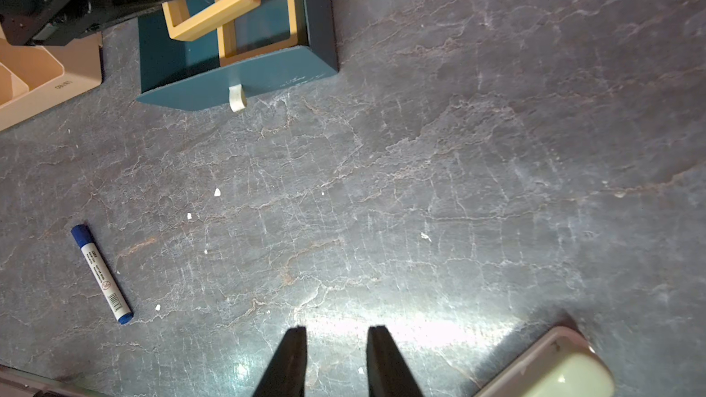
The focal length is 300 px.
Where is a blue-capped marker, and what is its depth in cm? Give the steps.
Location: (80, 231)
Edge pixels: (77, 225), (127, 322)
Apparent size = √((127 - 77)² + (322 - 225)²) = 109 px
Actual size ≈ 14.5 cm
Depth = focal length · actual size / apparent size = 300 · 14.5 / 109 = 39.9 cm
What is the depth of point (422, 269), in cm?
24.6
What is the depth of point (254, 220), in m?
0.312
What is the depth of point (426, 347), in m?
0.244
